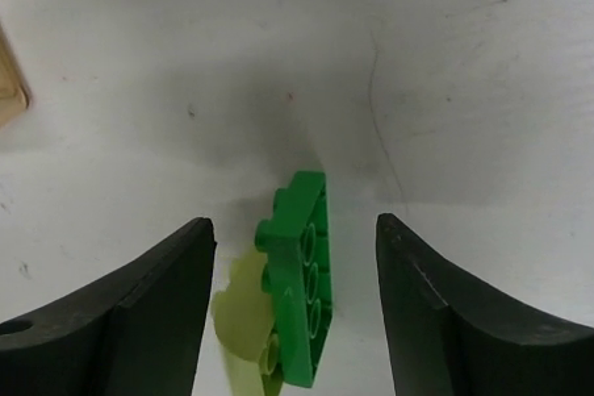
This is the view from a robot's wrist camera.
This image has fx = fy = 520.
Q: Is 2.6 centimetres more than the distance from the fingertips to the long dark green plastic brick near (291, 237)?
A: Yes
